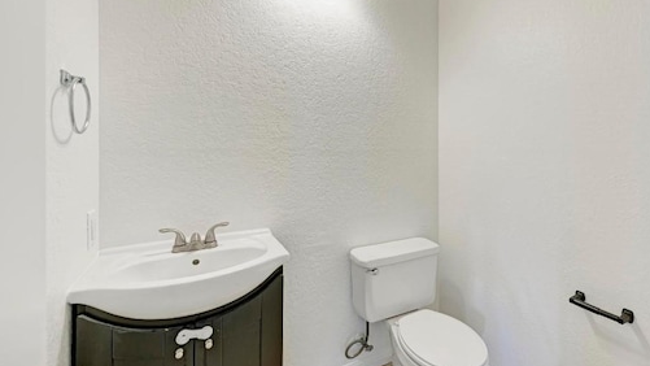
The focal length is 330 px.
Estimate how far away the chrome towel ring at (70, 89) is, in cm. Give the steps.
Endpoints: (64, 69), (80, 134)
True size ≈ 19.8 cm
Size in the image = sqrt((80 - 64)^2 + (134 - 69)^2) = 67 px
Depth = focal length * true size / size in the image = 330 * 19.8 / 67 = 97.5 cm
